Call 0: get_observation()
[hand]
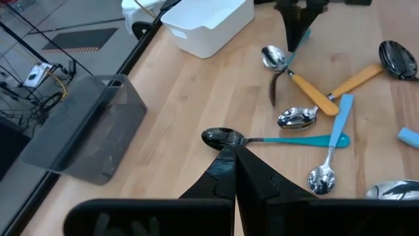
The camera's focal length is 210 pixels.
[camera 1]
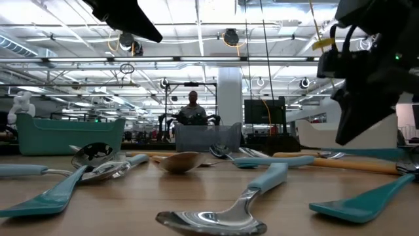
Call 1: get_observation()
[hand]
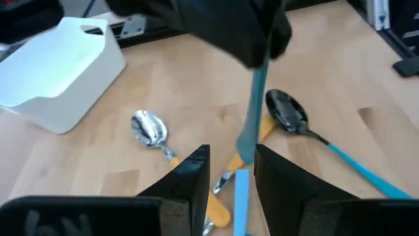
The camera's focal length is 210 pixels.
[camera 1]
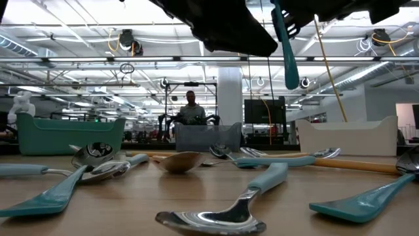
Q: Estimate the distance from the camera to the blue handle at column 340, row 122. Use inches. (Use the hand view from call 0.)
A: 11.3in
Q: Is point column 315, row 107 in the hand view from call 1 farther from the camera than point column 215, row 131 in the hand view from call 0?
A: No
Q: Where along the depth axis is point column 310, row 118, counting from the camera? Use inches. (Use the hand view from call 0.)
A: 11.7in
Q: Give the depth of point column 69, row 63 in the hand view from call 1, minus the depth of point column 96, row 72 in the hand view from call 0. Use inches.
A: -76.1in
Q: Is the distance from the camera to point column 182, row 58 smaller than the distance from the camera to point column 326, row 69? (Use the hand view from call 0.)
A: No
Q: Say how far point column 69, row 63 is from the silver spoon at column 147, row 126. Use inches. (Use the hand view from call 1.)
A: 10.5in
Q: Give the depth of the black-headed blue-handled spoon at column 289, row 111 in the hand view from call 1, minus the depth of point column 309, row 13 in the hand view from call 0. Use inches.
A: -2.3in
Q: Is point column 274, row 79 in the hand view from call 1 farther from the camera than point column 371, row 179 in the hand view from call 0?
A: Yes
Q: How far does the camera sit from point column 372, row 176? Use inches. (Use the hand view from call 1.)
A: 8.2in
